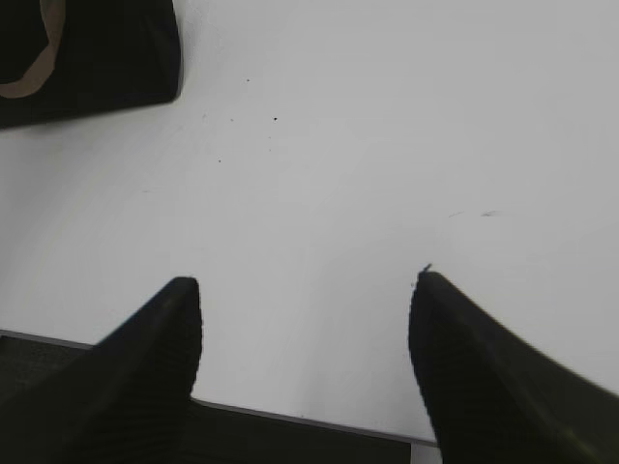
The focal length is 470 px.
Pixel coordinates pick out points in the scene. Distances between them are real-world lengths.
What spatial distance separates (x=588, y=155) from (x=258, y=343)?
32.7cm

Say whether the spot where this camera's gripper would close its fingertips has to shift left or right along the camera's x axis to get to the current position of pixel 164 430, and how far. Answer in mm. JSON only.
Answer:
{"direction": "left", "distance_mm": 28}

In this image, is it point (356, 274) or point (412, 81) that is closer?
point (356, 274)

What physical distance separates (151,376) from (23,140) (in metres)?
0.456

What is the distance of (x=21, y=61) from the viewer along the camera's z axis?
0.422 meters

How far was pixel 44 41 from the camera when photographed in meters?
0.412

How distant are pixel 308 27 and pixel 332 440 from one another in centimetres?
42.5

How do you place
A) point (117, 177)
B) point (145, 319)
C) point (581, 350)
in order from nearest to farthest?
point (145, 319) → point (581, 350) → point (117, 177)

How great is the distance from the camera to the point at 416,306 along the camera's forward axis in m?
0.116

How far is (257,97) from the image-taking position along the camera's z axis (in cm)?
47.9

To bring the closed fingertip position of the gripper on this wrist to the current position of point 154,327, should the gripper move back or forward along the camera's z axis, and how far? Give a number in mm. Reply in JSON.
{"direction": "back", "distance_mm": 30}

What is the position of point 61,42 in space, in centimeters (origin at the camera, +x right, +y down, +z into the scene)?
(-21.2, -14.6, 40.5)

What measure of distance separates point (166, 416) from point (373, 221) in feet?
1.009

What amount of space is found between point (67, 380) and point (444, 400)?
71 millimetres

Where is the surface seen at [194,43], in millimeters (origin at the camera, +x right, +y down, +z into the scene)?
(-130, -191, 530)

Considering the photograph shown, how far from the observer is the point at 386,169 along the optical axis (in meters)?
0.420

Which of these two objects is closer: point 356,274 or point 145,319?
point 145,319

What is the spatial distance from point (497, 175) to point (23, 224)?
1.331ft

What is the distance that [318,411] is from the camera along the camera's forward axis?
31.1 centimetres

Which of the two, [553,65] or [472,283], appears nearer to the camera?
[472,283]

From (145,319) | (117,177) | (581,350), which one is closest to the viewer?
(145,319)

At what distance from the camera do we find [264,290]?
360mm

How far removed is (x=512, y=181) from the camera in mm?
409

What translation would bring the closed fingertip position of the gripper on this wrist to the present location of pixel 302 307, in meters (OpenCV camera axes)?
(-0.006, 0.044, 0.230)

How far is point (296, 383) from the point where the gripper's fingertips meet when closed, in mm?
219

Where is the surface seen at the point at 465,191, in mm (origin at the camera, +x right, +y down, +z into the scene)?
(131, -19, 404)

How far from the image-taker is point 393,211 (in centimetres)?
39.5
